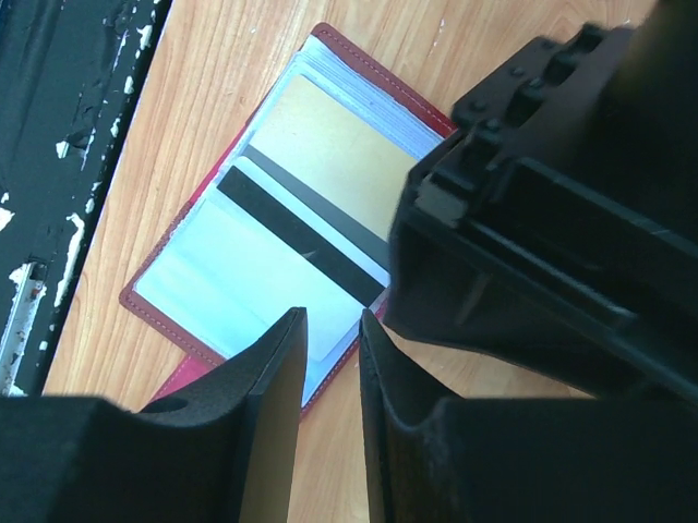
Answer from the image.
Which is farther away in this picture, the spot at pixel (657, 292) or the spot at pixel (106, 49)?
spot at pixel (106, 49)

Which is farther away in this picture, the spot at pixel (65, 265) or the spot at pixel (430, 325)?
spot at pixel (65, 265)

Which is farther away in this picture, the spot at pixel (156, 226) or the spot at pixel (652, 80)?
spot at pixel (156, 226)

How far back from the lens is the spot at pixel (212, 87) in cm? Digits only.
21.4

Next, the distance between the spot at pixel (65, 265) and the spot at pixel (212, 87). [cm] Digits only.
10.8

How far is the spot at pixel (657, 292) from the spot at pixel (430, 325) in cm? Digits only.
7.3

